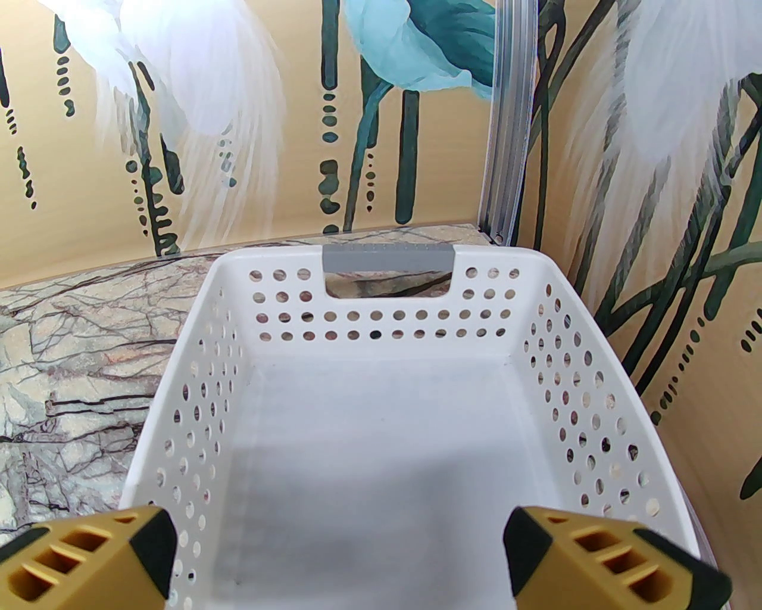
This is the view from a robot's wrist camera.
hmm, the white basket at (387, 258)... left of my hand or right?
Right for the white basket at (387, 258).
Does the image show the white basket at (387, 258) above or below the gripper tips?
The white basket at (387, 258) appears above the gripper tips in the image.
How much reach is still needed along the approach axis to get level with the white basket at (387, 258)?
16 cm or so.
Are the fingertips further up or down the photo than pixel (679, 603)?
In the photo, the fingertips appear further up.
